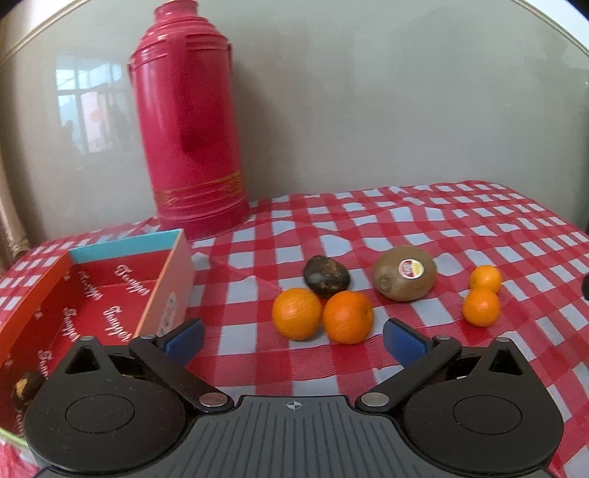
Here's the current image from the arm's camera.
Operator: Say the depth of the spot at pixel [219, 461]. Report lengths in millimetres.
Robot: 40
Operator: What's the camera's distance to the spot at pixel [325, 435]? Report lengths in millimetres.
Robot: 50
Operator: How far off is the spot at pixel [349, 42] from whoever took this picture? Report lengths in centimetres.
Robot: 37.5
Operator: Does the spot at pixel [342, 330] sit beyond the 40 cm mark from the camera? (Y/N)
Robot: N
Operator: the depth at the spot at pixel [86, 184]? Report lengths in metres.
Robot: 0.444
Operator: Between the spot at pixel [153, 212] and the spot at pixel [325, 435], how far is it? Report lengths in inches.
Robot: 21.2
